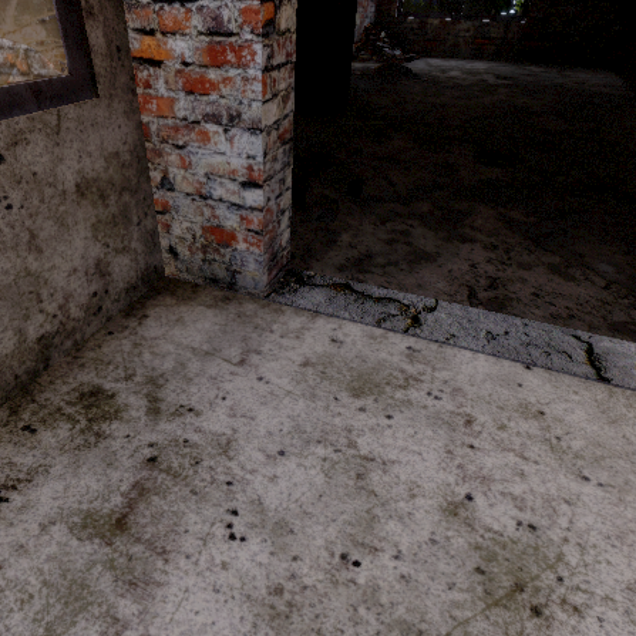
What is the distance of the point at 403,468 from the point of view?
133 centimetres

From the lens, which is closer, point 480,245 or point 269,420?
point 269,420

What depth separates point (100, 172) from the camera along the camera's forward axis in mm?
1575

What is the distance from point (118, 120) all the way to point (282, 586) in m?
1.58

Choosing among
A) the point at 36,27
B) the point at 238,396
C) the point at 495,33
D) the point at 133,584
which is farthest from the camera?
the point at 495,33

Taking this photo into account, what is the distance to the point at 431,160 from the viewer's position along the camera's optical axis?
381 cm

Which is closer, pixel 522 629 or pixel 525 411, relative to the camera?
pixel 522 629

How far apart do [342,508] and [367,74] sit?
25.6ft

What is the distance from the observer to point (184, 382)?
155 cm

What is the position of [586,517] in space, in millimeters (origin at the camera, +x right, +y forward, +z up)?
(701, 1252, -523)

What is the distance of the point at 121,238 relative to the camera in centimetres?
176

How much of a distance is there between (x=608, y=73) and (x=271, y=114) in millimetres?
9726

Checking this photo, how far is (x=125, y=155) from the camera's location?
5.50 ft

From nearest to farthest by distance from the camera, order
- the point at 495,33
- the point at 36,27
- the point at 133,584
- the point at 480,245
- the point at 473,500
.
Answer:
1. the point at 133,584
2. the point at 473,500
3. the point at 36,27
4. the point at 480,245
5. the point at 495,33

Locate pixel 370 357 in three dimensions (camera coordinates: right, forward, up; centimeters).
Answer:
(19, 172, -15)

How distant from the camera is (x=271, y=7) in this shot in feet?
4.72

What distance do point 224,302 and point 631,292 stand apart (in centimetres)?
186

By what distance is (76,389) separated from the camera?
4.88ft

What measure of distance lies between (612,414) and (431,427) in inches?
24.2

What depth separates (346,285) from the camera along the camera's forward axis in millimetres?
2116

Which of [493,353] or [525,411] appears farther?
[493,353]

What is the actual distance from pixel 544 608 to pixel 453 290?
133cm

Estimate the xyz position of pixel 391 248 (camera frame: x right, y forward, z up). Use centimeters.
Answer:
(38, 245, 37)
